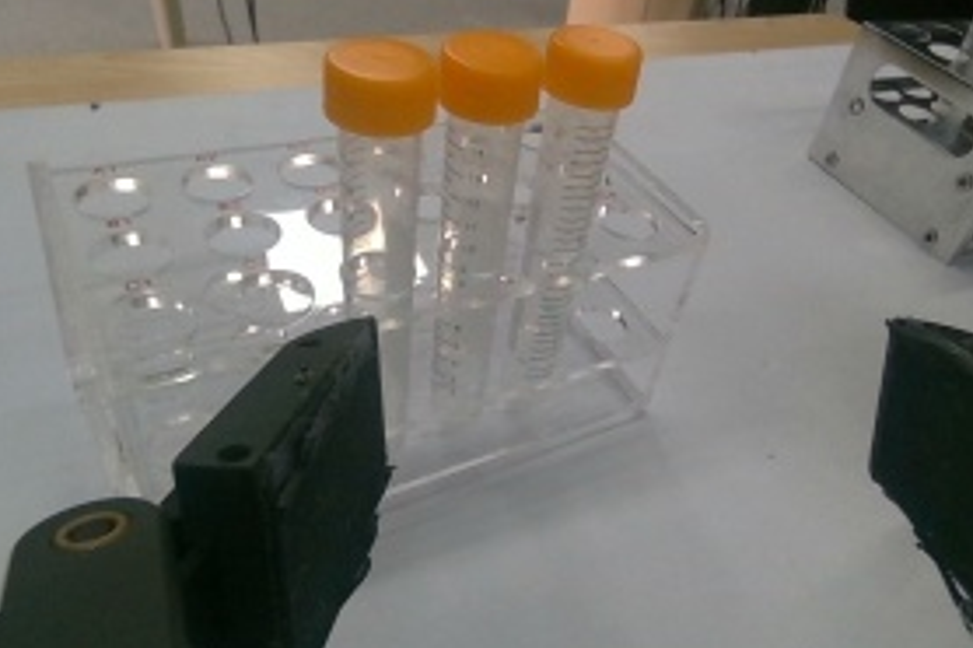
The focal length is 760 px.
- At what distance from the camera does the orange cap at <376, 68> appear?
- 13.8 centimetres
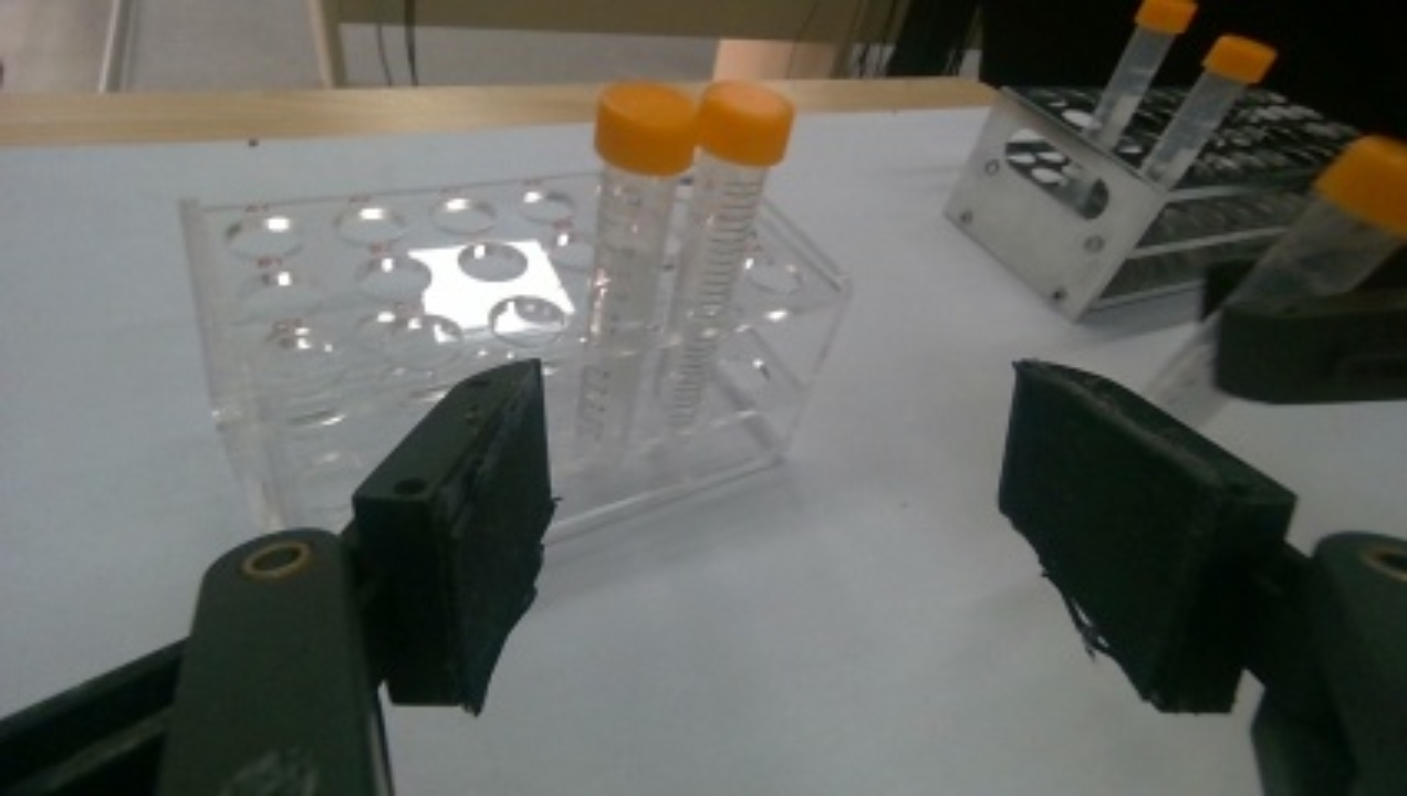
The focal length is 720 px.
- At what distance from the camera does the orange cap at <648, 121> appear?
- 14.0 centimetres
